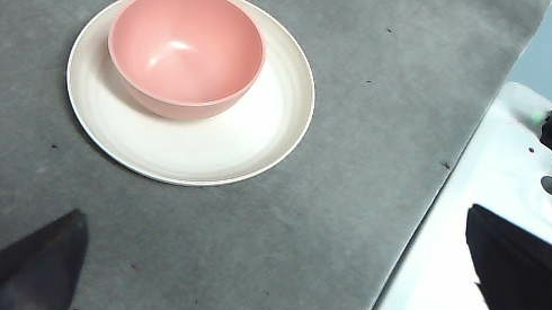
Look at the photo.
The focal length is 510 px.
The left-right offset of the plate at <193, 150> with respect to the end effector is 6.9 centimetres to the left.
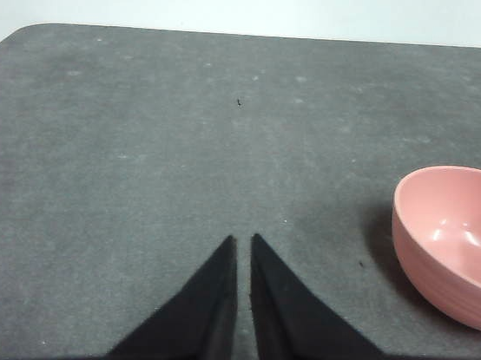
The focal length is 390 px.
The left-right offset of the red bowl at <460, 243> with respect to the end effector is 15.6 centimetres to the right.
